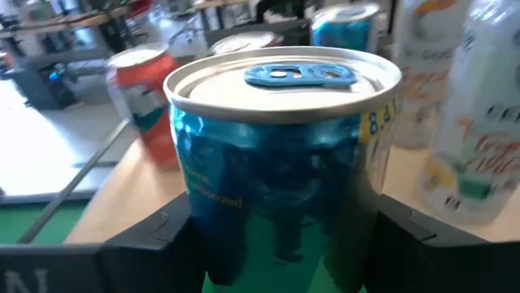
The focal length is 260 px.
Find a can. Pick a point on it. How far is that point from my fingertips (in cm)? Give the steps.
Where the fingertips would meet: at (285, 192), depth ≈ 10.9 cm
Can: at (277, 218), depth ≈ 6.1 cm
Ahead = object depth - fingertip depth = 6.1 - 10.9 = -4.8 cm
Right of the fingertips ≈ -0.7 cm
Down from the fingertips ≈ -0.2 cm
Straight-line distance = sqrt(ahead^2 + right^2 + down^2) = sqrt((-4.8)^2 + (-0.7)^2 + (-0.2)^2) = 4.9 cm
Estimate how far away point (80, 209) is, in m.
0.49
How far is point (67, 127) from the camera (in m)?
2.76
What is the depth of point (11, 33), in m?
2.85
